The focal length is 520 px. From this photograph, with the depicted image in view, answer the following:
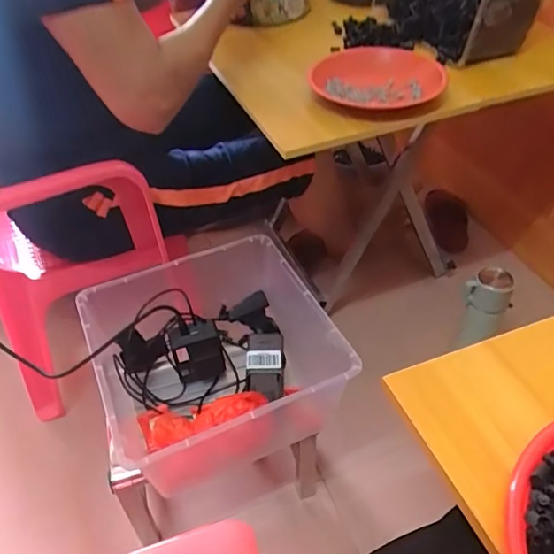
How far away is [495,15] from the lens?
81.3 centimetres

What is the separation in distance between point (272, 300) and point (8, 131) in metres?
0.465

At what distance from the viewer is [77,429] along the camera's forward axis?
1003 millimetres

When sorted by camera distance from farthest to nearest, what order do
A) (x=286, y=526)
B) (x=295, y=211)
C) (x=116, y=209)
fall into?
(x=295, y=211) → (x=286, y=526) → (x=116, y=209)

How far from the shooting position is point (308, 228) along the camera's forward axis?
1.395 metres

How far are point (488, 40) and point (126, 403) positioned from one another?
2.624 feet

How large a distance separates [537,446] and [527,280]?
106.3 centimetres

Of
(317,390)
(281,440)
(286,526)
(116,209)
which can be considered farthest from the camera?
(286,526)

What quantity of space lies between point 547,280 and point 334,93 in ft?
2.693

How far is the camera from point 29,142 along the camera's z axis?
2.446 feet

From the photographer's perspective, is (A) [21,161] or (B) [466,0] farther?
(B) [466,0]

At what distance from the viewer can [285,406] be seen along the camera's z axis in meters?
0.610

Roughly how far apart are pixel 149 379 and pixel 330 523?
15.85 inches

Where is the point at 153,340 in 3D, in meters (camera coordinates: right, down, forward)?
(-0.189, 0.097, 0.801)

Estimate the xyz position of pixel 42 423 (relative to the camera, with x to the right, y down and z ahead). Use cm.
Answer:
(-45.5, 28.5, 101.7)

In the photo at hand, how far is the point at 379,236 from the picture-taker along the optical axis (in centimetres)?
132.2

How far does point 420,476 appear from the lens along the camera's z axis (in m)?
0.902

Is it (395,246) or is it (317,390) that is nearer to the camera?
(317,390)

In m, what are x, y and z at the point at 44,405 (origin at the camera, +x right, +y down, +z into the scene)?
(-0.449, 0.249, 1.011)

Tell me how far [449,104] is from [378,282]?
0.670 meters

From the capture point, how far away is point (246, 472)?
2.902 feet

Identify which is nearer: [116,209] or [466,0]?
[116,209]

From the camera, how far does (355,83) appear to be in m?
0.825
